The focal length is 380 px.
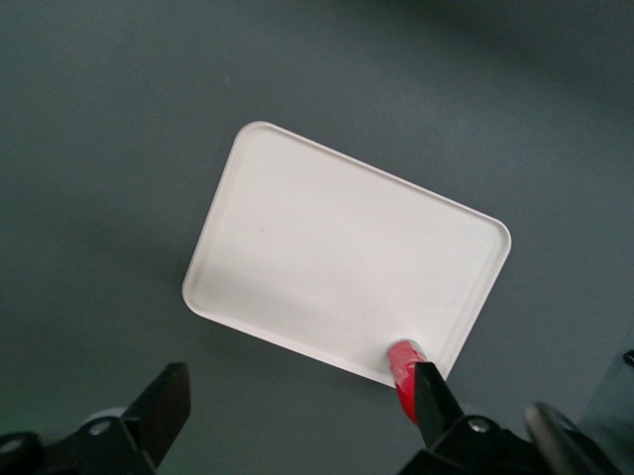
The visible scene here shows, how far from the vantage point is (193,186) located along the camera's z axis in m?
0.475

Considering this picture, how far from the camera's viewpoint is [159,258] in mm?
489

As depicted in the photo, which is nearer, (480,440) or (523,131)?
(480,440)

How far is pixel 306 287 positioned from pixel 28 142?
385 millimetres

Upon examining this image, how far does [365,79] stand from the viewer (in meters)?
0.462

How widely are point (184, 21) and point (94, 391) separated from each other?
0.493 meters

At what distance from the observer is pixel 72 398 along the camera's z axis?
516mm

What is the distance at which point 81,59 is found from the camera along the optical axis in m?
0.447

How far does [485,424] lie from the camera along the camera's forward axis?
0.304ft

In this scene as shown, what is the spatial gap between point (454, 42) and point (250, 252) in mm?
361

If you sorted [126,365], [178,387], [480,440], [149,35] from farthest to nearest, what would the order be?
[126,365], [149,35], [178,387], [480,440]

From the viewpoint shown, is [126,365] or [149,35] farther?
[126,365]

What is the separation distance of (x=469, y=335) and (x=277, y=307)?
0.865 ft

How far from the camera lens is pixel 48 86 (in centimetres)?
45.1

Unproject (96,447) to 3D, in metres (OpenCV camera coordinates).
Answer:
(-0.054, 0.050, 0.090)

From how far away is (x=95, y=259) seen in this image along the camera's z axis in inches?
19.12

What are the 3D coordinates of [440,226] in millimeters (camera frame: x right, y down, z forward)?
(154, -15, 494)

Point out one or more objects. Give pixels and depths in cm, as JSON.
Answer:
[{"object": "bottle", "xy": [404, 364], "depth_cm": 45.5}, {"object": "tray", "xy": [337, 257], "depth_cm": 49.6}]
